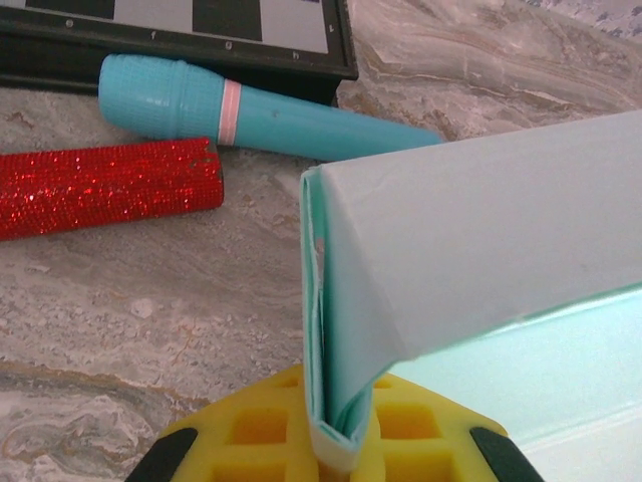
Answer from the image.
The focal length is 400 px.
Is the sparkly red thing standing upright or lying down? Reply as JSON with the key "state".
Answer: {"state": "lying down"}
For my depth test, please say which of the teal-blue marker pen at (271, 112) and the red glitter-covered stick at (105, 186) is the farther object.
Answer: The teal-blue marker pen
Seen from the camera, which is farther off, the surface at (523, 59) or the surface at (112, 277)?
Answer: The surface at (523, 59)
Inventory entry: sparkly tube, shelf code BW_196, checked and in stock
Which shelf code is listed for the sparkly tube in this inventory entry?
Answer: Shelf code BW_196
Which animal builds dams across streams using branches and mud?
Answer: The beaver
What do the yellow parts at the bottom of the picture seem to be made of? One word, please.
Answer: Plastic
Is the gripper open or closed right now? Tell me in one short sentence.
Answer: It looks closed, or nearly so, around the pale folded edge.
